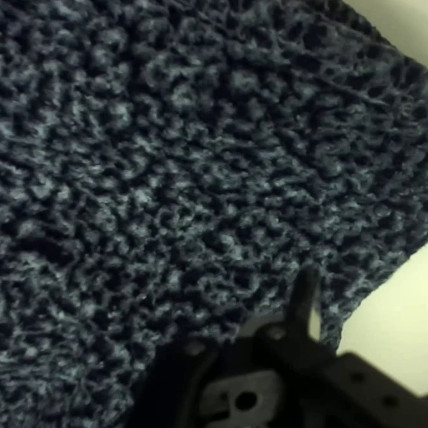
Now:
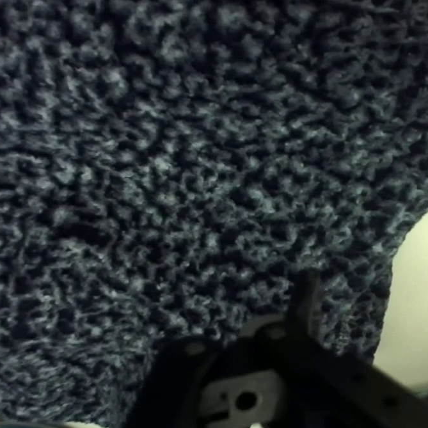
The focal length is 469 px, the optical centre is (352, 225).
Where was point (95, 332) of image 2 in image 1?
[29, 352]
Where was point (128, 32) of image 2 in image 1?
[144, 74]
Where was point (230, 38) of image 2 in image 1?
[238, 98]
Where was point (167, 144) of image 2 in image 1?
[152, 178]
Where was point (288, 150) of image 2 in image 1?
[266, 204]
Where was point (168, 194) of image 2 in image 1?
[141, 225]
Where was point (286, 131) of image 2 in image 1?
[269, 187]
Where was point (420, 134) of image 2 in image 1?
[389, 211]
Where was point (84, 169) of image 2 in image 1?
[63, 188]
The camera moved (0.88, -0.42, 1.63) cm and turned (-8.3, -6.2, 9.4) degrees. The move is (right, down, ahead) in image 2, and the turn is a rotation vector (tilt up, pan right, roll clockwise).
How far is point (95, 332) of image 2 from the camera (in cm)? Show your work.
Match in image 1: (29, 352)
Lens distortion: small
With the camera's turn undone = (29, 352) rotated by (8.3, 6.2, -9.4) degrees = (125, 318)
Parallax in x = 125 − 95 = 30 px
Pixels from centre = 125 − 352 = -227 px
Depth = (focal length × move right − pixels from centre × move ahead) ÷ parallax = (469 × 0.88 − (-227) × 1.63) ÷ 30 = (412.72 − (-370.01)) ÷ 30 = 782.73 ÷ 30 = 26.1 cm
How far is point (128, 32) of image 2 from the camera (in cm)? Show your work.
Match in image 1: (144, 74)
Lens distortion: small
With the camera's turn undone = (144, 74) rotated by (8.3, 6.2, -9.4) degrees = (166, 37)
Parallax in x = 166 − 128 = 38 px
Pixels from centre = 166 − 352 = -186 px
Depth = (focal length × move right − pixels from centre × move ahead) ÷ parallax = (469 × 0.88 − (-186) × 1.63) ÷ 38 = (412.72 − (-303.18)) ÷ 38 = 715.9 ÷ 38 = 18.8 cm
